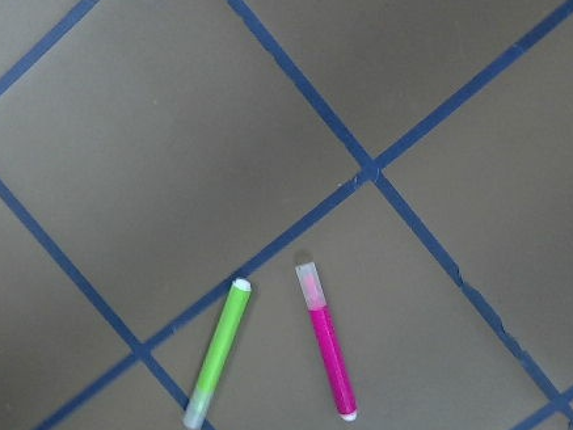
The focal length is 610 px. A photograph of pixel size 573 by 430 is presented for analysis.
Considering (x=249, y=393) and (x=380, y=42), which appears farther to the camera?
(x=249, y=393)

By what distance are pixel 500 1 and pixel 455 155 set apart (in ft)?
0.371

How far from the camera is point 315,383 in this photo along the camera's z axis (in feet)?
1.627

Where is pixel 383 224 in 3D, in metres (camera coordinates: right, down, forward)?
(0.075, 0.008, 0.482)

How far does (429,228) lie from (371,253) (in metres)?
0.048

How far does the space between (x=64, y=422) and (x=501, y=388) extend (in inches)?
14.33

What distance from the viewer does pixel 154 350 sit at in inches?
19.55

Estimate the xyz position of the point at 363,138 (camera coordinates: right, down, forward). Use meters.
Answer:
(0.059, -0.058, 0.475)

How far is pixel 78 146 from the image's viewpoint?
18.96 inches

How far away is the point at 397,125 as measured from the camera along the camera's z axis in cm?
47.4

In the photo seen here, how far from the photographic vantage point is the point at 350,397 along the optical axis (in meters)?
0.490

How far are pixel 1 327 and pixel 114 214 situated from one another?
14.1 cm

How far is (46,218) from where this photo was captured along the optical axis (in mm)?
488

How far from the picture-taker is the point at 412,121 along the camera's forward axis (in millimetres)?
473

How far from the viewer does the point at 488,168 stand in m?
0.475

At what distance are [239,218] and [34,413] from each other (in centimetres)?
24.8

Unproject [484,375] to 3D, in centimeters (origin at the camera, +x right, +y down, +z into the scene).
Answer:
(15.7, 12.8, 49.1)

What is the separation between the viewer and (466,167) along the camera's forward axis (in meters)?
0.476

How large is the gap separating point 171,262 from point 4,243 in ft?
0.463
